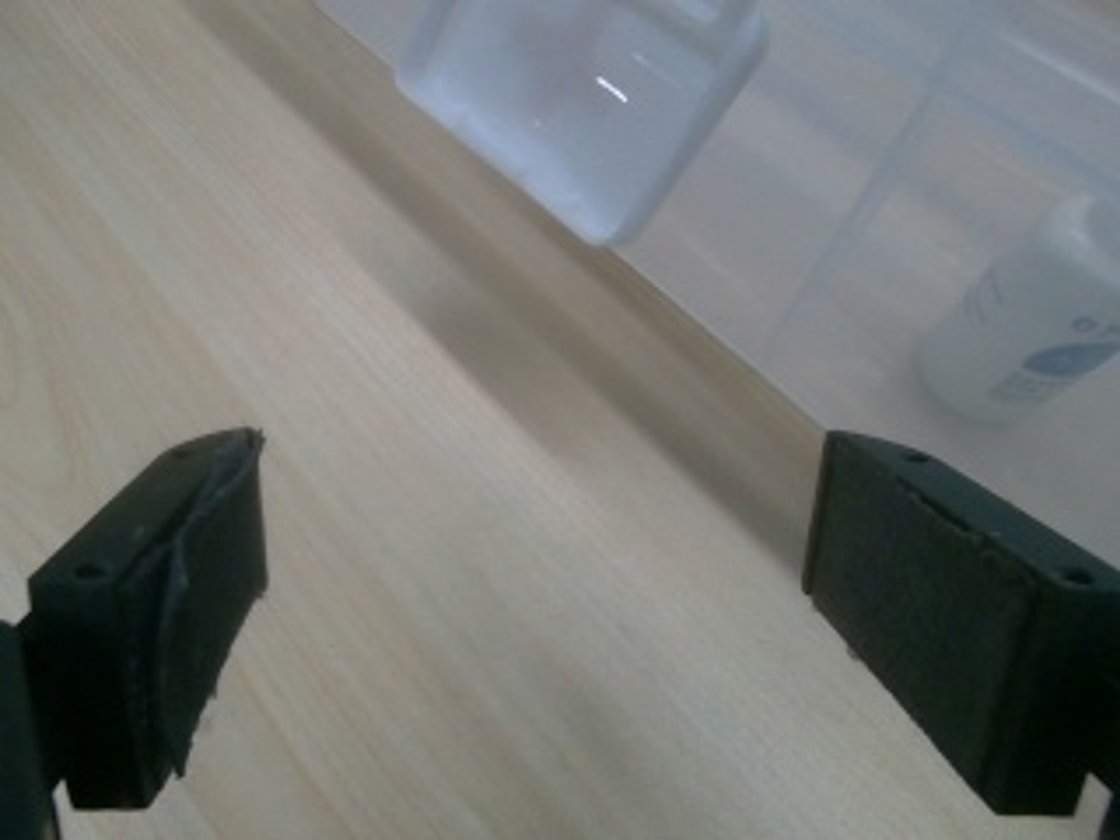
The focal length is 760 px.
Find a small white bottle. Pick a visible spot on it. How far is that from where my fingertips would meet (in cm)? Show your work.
Where the fingertips would meet: at (524, 464), depth ≈ 11.2 cm
Small white bottle: at (1100, 271), depth ≈ 15.4 cm
Forward = object depth - fingertip depth = 15.4 - 11.2 = 4.2 cm
Right of the fingertips ≈ 12.1 cm
Down from the fingertips ≈ -3.7 cm
Total distance = √(forward² + right² + down²) = √(4.2² + 12.1² + (-3.7)²) = 13.3 cm
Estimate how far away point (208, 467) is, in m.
0.09
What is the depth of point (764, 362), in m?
0.20
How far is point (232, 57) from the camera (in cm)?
25.1
